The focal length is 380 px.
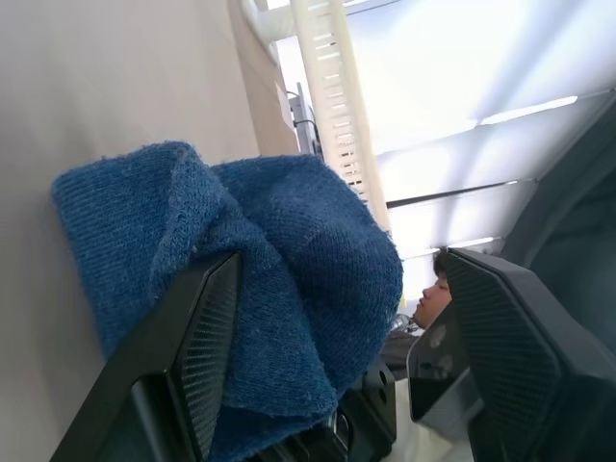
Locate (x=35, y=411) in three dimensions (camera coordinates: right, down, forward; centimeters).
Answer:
(-5.3, 3.5, 7.2)

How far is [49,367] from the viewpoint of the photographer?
7.7 cm

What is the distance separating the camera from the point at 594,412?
56 millimetres

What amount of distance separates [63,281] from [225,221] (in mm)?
41

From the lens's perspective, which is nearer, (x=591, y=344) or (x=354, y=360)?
(x=591, y=344)

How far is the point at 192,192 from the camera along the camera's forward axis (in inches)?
3.83

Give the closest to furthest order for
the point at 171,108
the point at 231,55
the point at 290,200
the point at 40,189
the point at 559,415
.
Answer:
the point at 559,415
the point at 40,189
the point at 290,200
the point at 171,108
the point at 231,55

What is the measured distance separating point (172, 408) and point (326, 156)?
12.50 inches

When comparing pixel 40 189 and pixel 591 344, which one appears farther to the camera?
pixel 40 189

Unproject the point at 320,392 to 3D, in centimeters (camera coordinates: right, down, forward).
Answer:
(0.3, 4.2, 9.8)

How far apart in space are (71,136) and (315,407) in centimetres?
9.5

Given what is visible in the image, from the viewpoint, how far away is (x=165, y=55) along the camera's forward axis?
0.171 m

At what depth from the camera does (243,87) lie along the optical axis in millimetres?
309

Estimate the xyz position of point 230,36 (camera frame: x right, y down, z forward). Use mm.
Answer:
(-63, -160, 304)

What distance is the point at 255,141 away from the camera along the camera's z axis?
0.307m

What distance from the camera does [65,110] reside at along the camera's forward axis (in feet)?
0.325

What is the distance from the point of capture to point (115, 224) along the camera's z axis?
0.095 metres

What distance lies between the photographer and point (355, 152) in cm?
34.3

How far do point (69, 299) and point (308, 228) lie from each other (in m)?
0.061

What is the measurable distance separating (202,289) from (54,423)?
0.132ft

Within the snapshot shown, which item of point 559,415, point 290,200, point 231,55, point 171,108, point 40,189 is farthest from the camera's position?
point 231,55

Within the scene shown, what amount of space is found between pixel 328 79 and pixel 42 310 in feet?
1.032

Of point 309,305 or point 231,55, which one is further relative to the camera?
point 231,55
